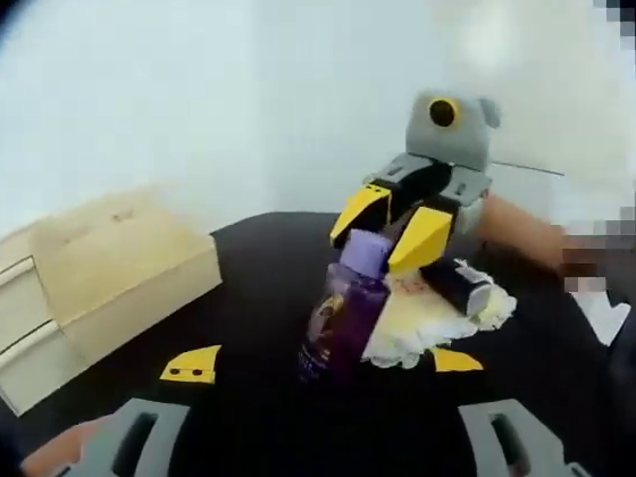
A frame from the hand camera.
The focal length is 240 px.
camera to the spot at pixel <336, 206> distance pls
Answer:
621 millimeters
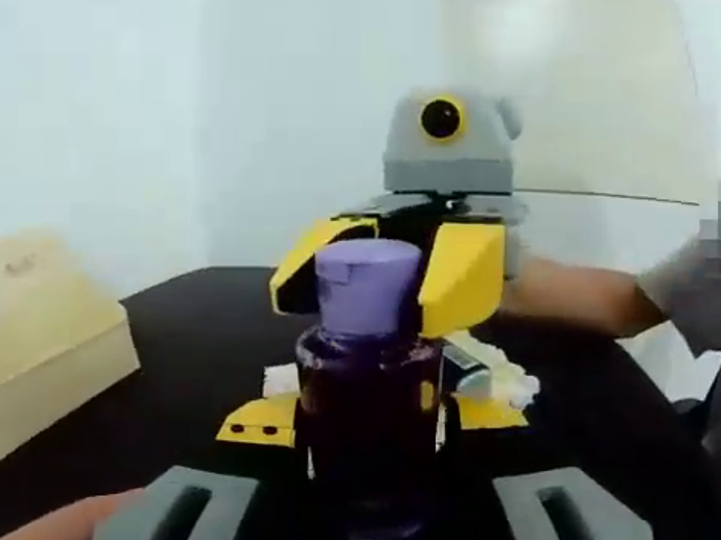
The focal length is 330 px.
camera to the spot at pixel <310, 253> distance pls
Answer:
88 millimeters
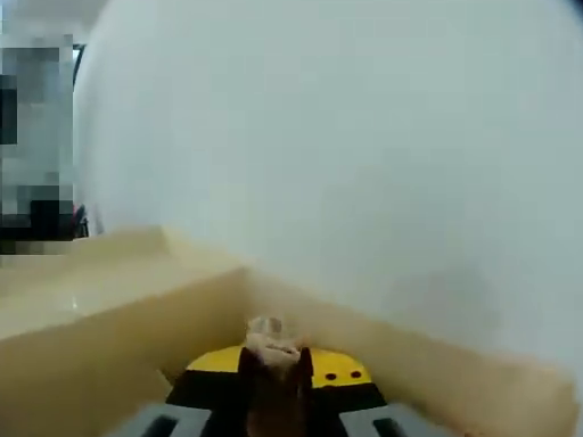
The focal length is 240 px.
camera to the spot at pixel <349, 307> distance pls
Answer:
113 millimeters
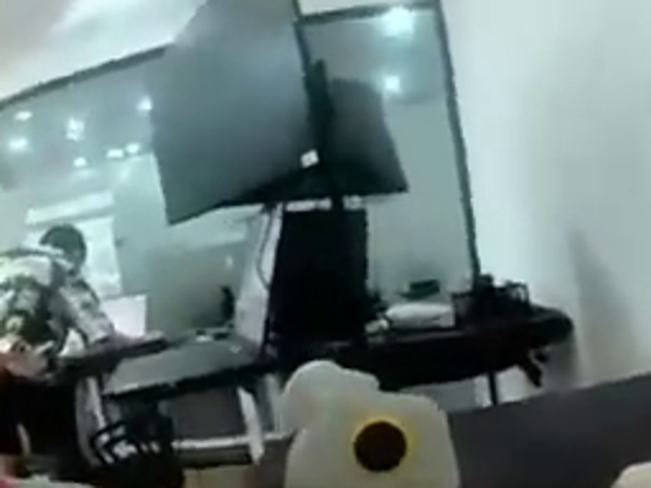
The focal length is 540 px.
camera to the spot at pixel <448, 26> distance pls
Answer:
2542 millimeters
